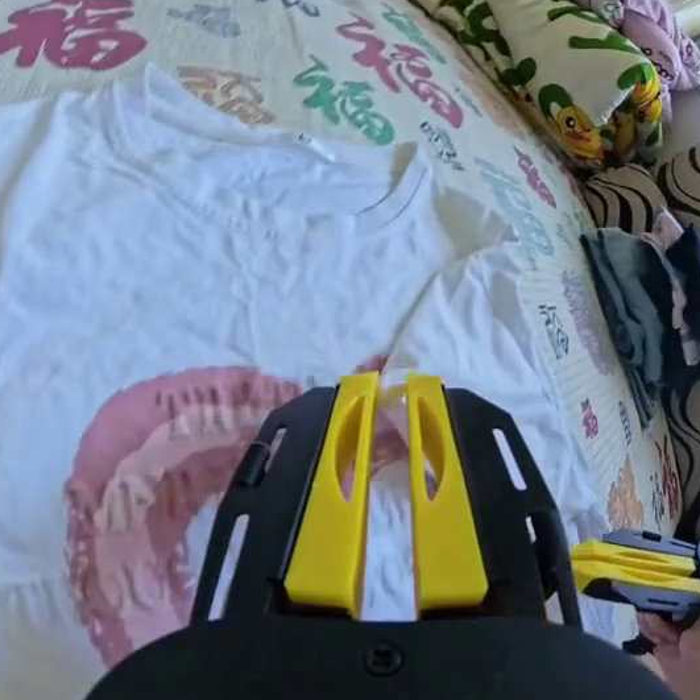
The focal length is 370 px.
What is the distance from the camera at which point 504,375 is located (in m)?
0.333

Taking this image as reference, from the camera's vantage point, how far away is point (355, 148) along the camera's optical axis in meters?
0.326

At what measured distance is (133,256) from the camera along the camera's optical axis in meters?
0.190

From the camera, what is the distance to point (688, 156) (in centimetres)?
75.1

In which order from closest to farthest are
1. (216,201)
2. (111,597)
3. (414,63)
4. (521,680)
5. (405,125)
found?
(521,680), (111,597), (216,201), (405,125), (414,63)

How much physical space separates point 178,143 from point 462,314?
270 mm

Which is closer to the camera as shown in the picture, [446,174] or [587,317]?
[446,174]

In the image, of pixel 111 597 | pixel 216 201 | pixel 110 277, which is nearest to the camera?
pixel 111 597

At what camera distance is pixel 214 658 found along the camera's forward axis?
1.74 inches

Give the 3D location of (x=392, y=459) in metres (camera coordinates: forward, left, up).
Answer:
(0.230, -0.026, -0.070)

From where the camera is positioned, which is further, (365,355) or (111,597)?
(365,355)

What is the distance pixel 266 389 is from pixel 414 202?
0.782ft

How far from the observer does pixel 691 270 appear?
1.730 ft

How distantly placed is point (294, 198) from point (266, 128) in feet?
0.254

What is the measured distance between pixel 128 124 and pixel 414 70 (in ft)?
1.646

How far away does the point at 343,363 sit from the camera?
9.42 inches

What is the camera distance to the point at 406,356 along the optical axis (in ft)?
0.883

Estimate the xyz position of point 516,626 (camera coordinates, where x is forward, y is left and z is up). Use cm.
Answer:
(4.5, -2.5, -4.4)

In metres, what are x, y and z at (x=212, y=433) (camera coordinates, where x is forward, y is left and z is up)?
(0.183, 0.071, -0.042)

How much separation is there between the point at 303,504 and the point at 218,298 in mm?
160

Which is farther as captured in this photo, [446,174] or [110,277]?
[446,174]

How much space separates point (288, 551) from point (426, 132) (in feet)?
1.653

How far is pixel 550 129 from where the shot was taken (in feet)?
2.887
